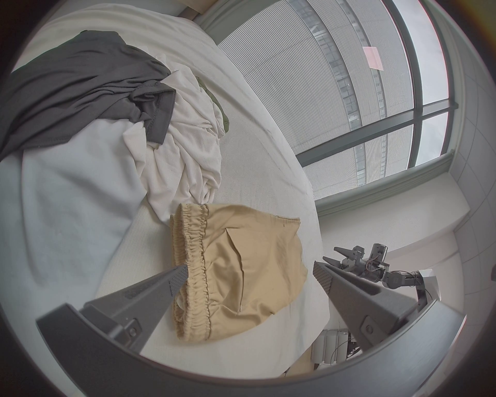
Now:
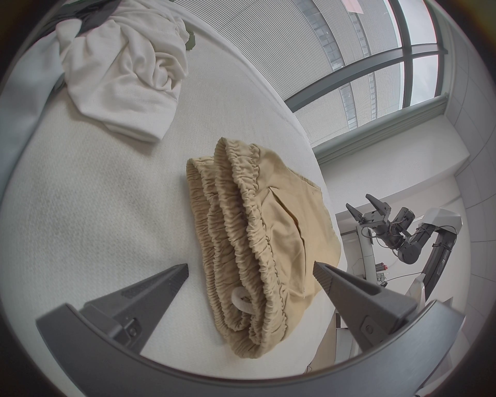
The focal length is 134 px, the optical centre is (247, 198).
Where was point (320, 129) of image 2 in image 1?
[329, 182]
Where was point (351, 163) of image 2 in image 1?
[355, 218]
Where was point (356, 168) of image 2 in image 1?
[358, 223]
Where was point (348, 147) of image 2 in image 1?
[353, 202]
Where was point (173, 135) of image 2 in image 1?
hidden
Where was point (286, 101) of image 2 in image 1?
[301, 154]
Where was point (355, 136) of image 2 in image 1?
[361, 193]
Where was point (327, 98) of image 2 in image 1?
[340, 155]
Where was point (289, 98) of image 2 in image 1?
[305, 151]
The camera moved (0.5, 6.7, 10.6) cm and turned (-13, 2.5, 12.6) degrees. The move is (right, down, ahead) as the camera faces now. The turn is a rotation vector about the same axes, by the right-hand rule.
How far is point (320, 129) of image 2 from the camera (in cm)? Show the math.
Match in image 1: (329, 182)
Lens distortion: too large to triangulate
Depth ≈ 139.2 cm
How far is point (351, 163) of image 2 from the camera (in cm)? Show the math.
Match in image 1: (355, 218)
Lens distortion: too large to triangulate
Depth ≈ 156.7 cm
